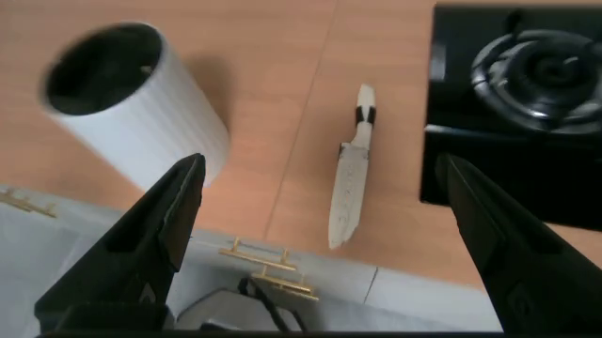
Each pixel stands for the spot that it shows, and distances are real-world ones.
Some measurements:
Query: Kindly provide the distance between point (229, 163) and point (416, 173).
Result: 28.9 cm
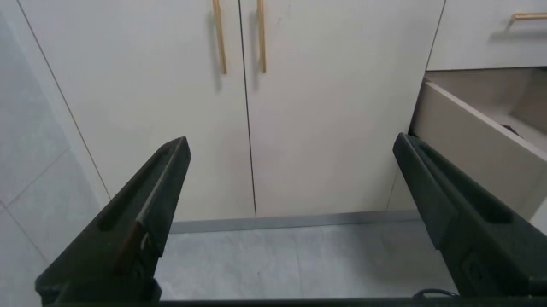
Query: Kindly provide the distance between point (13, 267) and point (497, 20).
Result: 105.1 cm
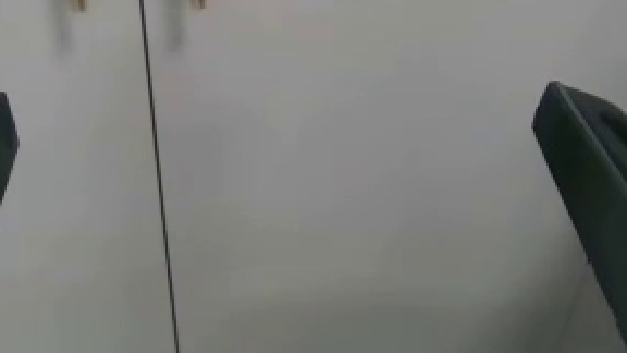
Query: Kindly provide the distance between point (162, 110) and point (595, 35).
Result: 34.1 cm
